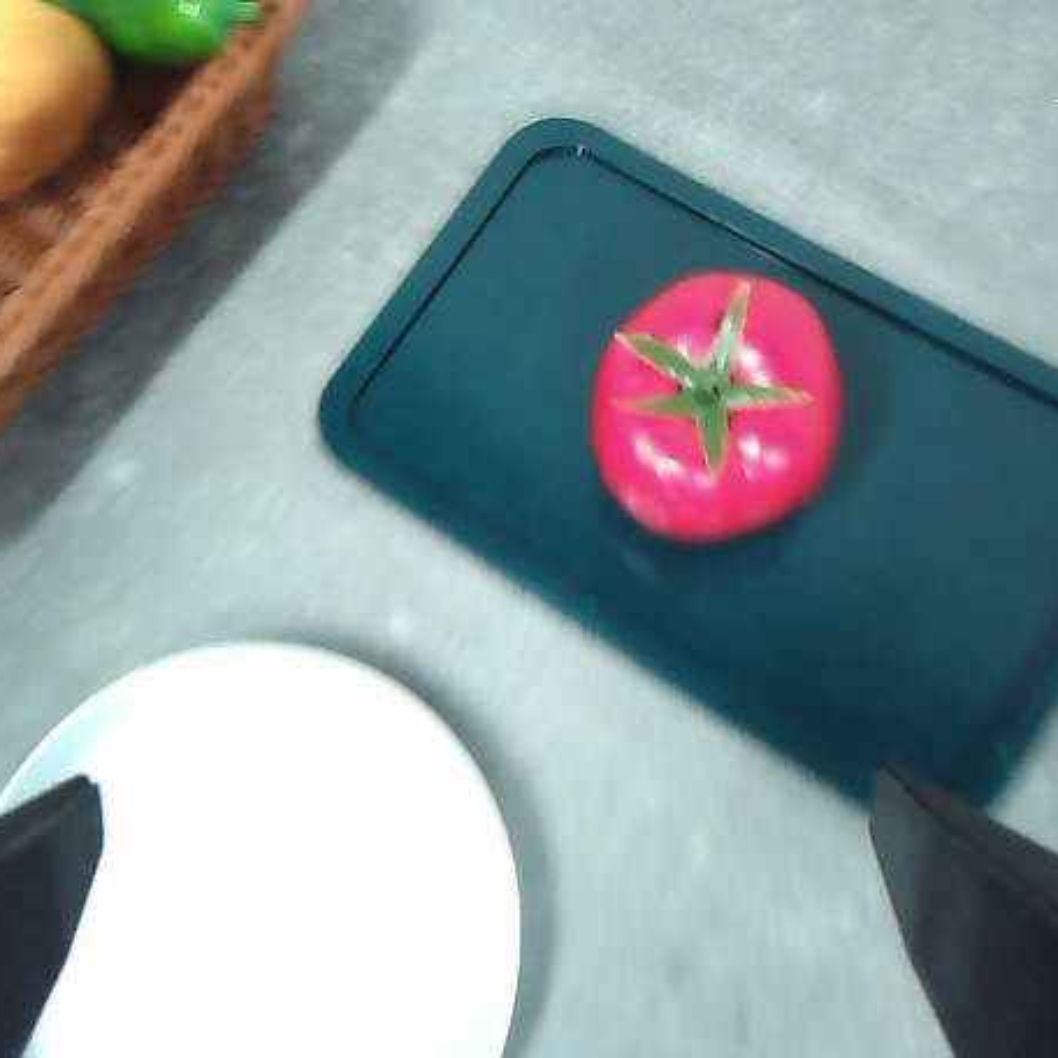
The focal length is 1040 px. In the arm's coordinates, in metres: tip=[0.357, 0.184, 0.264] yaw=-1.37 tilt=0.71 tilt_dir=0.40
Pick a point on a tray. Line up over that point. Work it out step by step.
Tray: pixel (982, 604)
Going straight down, the gripper lands at: (605, 870)
Gap right in the image ~ 0.124 m
Gap up in the image ~ 0.083 m
Image right, in the arm's axes = (cos(yaw), sin(yaw)) = (cos(-1.37), sin(-1.37)) = (0.199, -0.980)
Image up, in the arm's axes = (-sin(yaw), cos(yaw)) = (0.980, 0.199)
Move = gap right * image right + gap up * image up = 0.124 * (0.199, -0.980) + 0.083 * (0.980, 0.199) = (0.106, -0.105) m
Target = tip + move = (0.357, 0.184) + (0.106, -0.105) = (0.463, 0.079) m
Length of the move = sqrt(0.106**2 + (-0.105)**2) = 0.149 m
Lined up before moving (within 0.02 m)? 0.149 >= 0.02, so no
